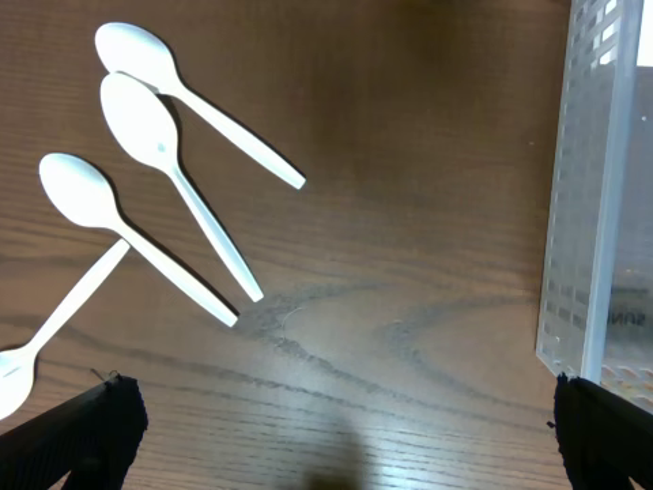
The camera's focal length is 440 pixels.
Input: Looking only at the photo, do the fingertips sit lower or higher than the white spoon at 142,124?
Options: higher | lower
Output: lower
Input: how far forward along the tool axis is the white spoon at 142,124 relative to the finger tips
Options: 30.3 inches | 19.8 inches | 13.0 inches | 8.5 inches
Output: 8.5 inches
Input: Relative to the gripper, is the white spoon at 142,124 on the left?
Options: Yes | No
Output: Yes
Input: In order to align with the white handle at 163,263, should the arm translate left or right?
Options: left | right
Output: left
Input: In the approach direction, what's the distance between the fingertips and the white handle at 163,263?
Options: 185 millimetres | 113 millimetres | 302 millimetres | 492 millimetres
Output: 185 millimetres
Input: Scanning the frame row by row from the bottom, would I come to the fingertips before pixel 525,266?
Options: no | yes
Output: yes
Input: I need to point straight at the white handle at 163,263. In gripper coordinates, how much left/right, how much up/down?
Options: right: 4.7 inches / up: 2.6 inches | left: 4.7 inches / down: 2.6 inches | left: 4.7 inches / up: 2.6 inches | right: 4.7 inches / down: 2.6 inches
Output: left: 4.7 inches / down: 2.6 inches
